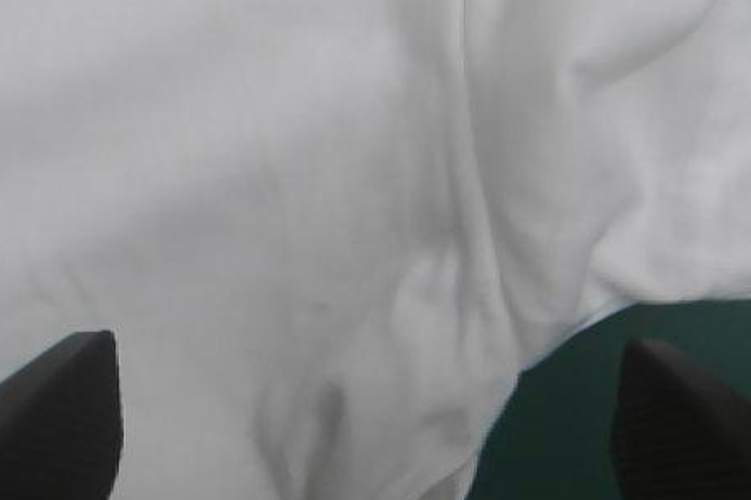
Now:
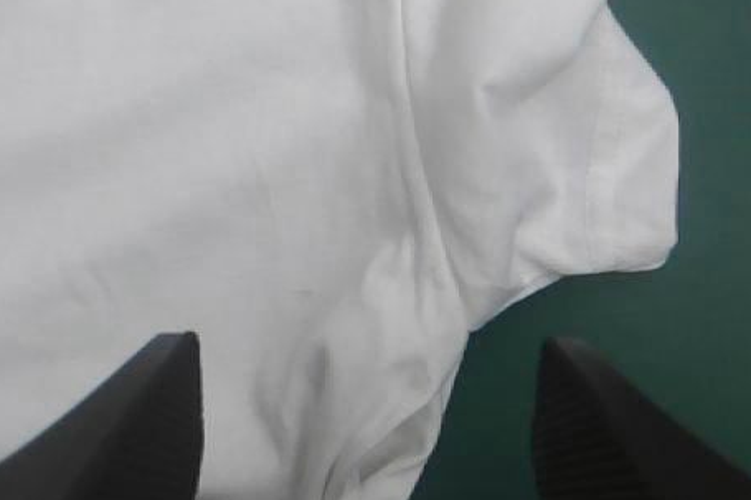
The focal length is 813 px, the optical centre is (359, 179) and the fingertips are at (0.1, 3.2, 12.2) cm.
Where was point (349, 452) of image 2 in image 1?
out of view
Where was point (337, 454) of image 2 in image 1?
out of view
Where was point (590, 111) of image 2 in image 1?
[698, 93]
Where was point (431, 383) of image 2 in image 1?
[471, 439]
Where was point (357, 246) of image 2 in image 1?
[386, 253]
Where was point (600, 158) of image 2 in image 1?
[706, 155]
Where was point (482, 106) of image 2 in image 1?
[567, 89]
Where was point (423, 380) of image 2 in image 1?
[461, 433]
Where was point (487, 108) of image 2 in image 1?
[573, 91]
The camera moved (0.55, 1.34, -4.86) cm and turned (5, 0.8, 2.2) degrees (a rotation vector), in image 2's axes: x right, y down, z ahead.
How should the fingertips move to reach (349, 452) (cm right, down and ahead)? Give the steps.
In image 1: out of view, so can't triangulate
Depth ≈ 20.8 cm
Right of the camera = (x − centre x) × depth / focal length = (349 − 359) × 20.8 / 813 = -0.3 cm
Down from the camera = (y − centre y) × depth / focal length = (452 − 179) × 20.8 / 813 = 7.0 cm
From the fingertips = (right, down, depth) − fingertips = (-0.3, 7.0, 20.8) − (0.1, 3.2, 12.2) = (-0.4, 3.8, 8.6) cm
Between the fingers? no
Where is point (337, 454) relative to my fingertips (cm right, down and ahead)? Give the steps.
In image 1: out of view, so can't triangulate
Depth ≈ 21.0 cm
Right of the camera = (x − centre x) × depth / focal length = (337 − 359) × 21.0 / 813 = -0.6 cm
Down from the camera = (y − centre y) × depth / focal length = (454 − 179) × 21.0 / 813 = 7.1 cm
From the fingertips = (right, down, depth) − fingertips = (-0.6, 7.1, 21.0) − (0.1, 3.2, 12.2) = (-0.7, 3.9, 8.8) cm
Between the fingers? no
